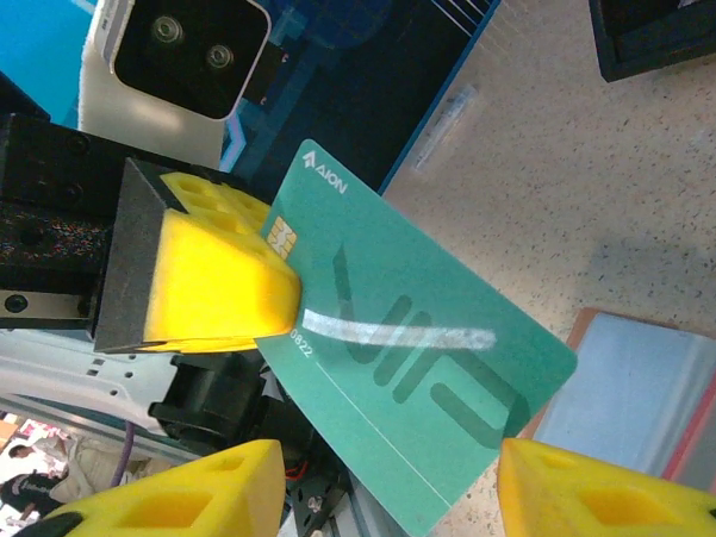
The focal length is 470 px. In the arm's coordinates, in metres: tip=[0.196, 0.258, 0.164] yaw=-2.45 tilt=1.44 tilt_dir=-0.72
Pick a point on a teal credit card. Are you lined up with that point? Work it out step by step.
Teal credit card: pixel (409, 362)
Going straight down, the gripper lands at: (389, 463)
Offset right in the image ≈ 0.016 m
Offset up in the image ≈ 0.011 m
Image right, in the arm's axes = (cos(yaw), sin(yaw)) = (cos(-2.45), sin(-2.45)) = (-0.770, -0.638)
Image up, in the arm's axes = (-sin(yaw), cos(yaw)) = (0.638, -0.770)
Move = offset right × image right + offset up × image up = 0.016 × (-0.770, -0.638) + 0.011 × (0.638, -0.770) = (-0.005, -0.019) m
Goal = tip + move = (0.196, 0.258) + (-0.005, -0.019) = (0.191, 0.239) m
Length of the move = √((-0.005)² + (-0.019)²) = 0.01965 m
Lined up (within 0.02 m)? 0.01965 < 0.02, so yes
